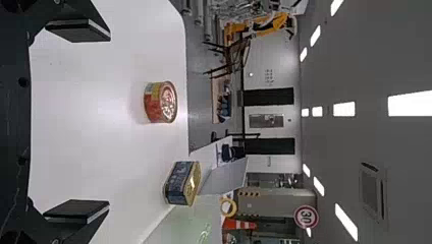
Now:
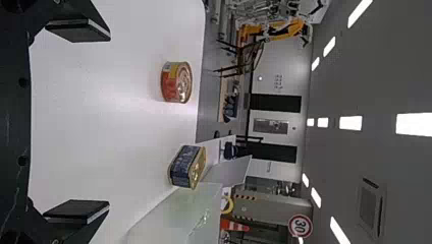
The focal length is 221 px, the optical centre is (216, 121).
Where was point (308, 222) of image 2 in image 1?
[313, 212]
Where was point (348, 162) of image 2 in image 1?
[346, 148]
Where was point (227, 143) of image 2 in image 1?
[224, 145]
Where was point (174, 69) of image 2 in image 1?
[156, 91]
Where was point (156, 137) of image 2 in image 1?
[146, 160]
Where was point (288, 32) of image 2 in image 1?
[273, 26]
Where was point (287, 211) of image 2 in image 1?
[292, 203]
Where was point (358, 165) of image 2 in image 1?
[355, 150]
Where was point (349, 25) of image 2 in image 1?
[333, 13]
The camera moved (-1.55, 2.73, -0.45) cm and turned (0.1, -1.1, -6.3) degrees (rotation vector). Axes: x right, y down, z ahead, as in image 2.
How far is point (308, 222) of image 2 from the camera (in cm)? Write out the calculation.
In image 1: (313, 212)
Lens distortion: small
With the camera's turn undone = (313, 212) rotated by (-0.1, 1.1, 6.3) degrees = (307, 224)
Disparity in y = 224 - 222 = 2 px, too small to triangulate
Depth ≈ 433.7 cm
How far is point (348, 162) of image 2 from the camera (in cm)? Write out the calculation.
In image 1: (346, 148)
Lens distortion: small
With the camera's turn undone = (346, 148) rotated by (-0.1, 1.1, 6.3) degrees = (348, 163)
Disparity in y = 163 - 162 = 1 px, too small to triangulate
Depth ≈ 468.8 cm
